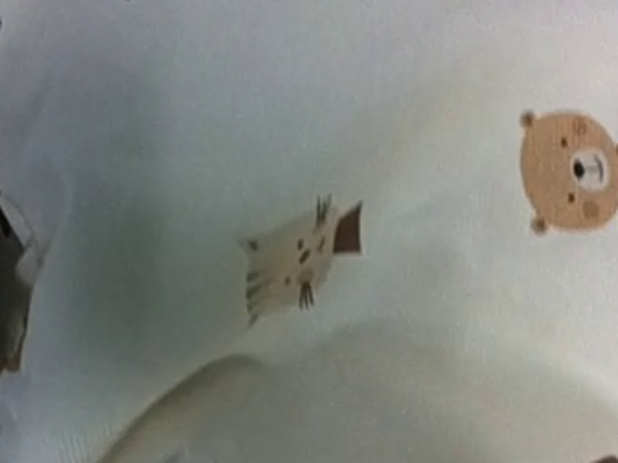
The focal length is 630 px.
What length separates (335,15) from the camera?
13.9cm

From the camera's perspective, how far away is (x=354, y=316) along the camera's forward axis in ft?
0.411

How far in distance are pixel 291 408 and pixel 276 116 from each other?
2.42 inches

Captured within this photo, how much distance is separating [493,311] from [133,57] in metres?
0.098

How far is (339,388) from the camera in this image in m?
0.121

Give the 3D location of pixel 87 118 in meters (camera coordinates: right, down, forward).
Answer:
(-0.050, -0.027, 0.136)

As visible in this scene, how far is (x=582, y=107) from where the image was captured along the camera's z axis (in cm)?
13.3

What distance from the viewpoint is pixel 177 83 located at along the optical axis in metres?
0.137

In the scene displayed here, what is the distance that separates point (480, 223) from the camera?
12.8 cm

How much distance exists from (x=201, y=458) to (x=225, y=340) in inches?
0.97

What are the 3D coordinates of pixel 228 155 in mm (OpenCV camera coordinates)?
(-17, -16, 133)

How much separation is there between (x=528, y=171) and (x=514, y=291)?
0.026 meters

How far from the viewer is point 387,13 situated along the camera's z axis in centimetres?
13.8

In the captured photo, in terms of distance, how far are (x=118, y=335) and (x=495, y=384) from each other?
0.256 feet

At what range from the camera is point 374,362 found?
0.122m

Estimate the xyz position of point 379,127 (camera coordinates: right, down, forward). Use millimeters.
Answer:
(15, -22, 132)

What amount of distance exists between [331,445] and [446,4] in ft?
0.328

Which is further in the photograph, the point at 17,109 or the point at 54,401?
the point at 17,109

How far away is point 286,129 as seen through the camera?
134 mm
